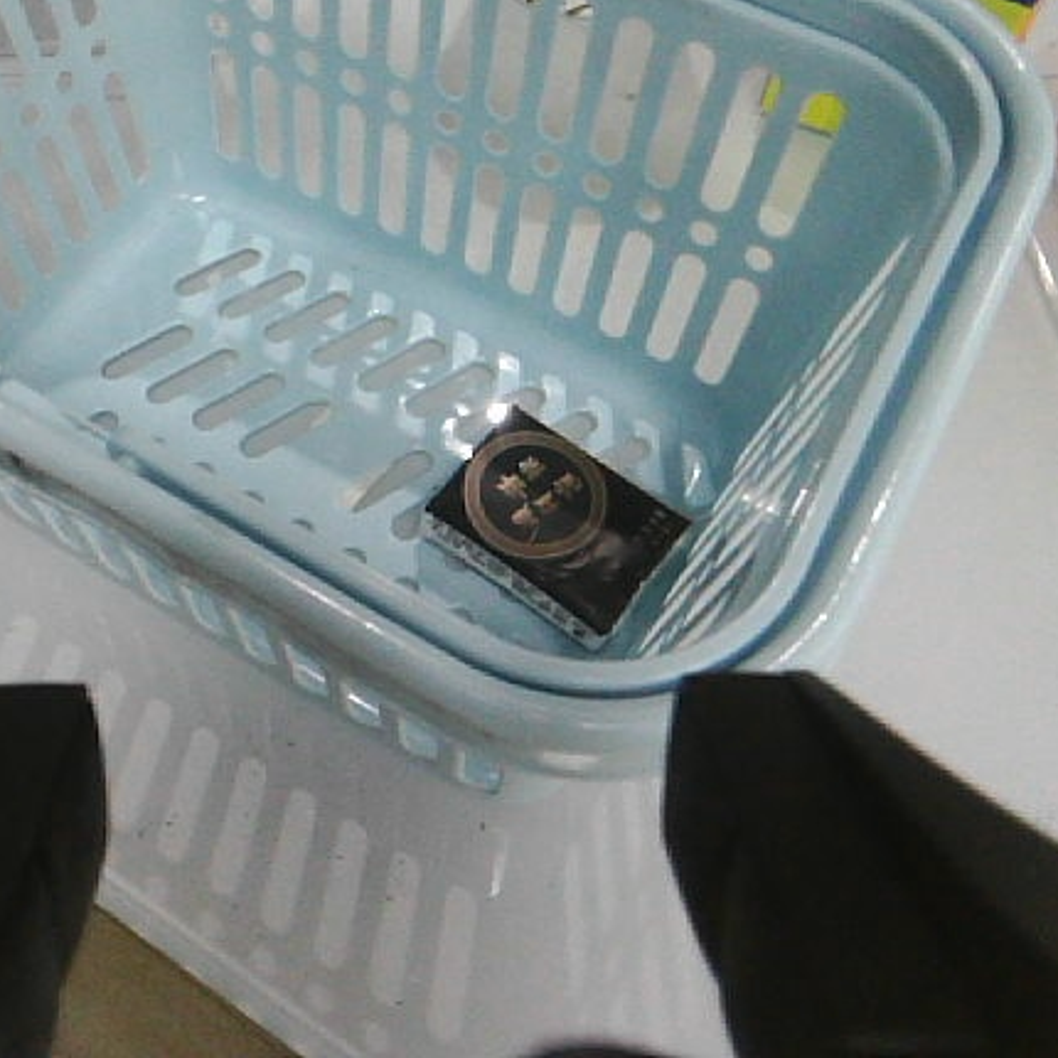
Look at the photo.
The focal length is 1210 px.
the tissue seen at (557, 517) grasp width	7 cm
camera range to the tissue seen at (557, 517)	40 cm
